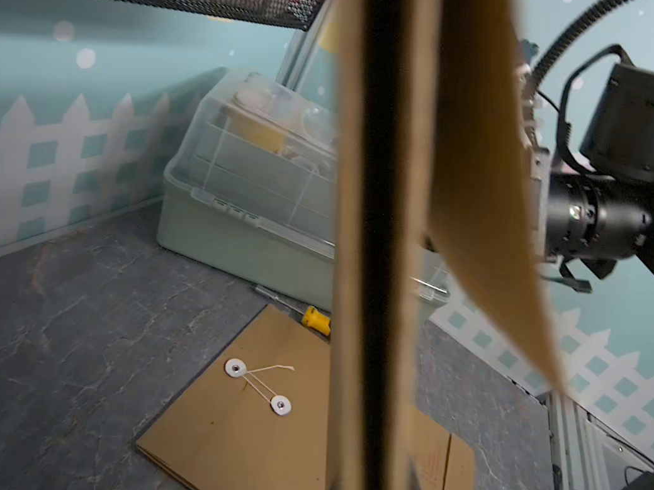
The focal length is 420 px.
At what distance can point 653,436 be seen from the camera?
0.730 m

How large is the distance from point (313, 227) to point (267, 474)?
26.8 cm

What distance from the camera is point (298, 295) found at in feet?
2.061

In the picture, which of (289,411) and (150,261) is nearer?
(289,411)

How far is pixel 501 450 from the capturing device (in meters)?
0.601

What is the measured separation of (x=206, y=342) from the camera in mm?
523

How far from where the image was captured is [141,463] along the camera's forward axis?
0.400 metres

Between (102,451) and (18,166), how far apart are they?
0.291m

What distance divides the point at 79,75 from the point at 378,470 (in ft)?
1.712

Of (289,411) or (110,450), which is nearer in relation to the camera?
(110,450)

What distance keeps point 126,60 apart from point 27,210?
0.196 m

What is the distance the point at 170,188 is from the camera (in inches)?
20.97

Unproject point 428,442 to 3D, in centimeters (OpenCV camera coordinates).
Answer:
(13.5, 23.8, 55.0)

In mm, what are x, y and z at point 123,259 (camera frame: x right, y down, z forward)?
(-247, 14, 556)

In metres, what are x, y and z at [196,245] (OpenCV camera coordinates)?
(-0.168, -0.002, 0.584)

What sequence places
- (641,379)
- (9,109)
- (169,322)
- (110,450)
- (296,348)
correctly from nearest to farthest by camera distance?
(110,450)
(9,109)
(169,322)
(296,348)
(641,379)

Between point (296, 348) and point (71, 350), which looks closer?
point (71, 350)

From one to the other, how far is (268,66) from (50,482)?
25.00 inches

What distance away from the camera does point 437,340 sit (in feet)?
2.372

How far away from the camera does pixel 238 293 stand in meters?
0.601

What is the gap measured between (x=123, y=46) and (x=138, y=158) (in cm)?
16.3

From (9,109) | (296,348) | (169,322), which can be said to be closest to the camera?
(9,109)

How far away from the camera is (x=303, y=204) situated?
0.551 metres
